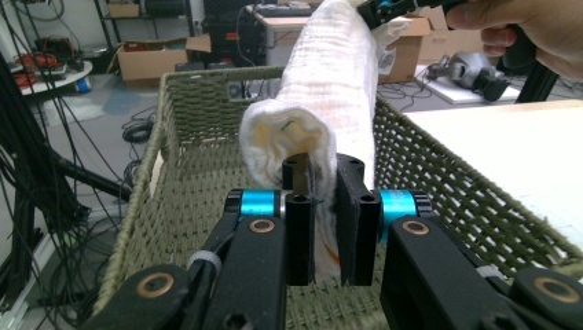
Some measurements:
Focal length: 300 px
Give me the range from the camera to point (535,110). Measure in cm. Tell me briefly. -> Relative to the camera, point (535,110) sits at a depth of 63.9 cm.
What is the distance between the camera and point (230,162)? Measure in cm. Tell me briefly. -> From the lens, point (230,162) is about 43.6 cm away.
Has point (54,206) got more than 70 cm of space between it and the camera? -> Yes
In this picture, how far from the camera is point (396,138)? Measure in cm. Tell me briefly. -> Point (396,138) has a depth from the camera of 32.1 cm.
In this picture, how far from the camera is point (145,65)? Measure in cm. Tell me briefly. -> The range from the camera to point (145,65) is 230.3 cm.
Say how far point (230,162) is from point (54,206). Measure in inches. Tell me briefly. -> Point (230,162) and point (54,206) sit about 39.1 in from each other.
